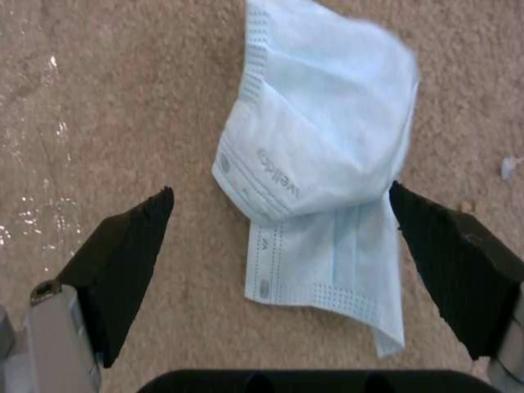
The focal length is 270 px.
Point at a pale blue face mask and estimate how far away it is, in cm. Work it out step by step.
Pixel: (343, 79)
Endpoints: (212, 170), (392, 180)
Apparent size = sqrt((392 - 212)^2 + (180 - 170)^2) = 180 px
Physical size: about 9.2 cm
Depth = focal length * physical size / apparent size = 270 * 9.2 / 180 = 13.8 cm
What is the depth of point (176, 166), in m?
0.15
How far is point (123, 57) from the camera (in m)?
0.15
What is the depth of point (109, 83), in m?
0.15
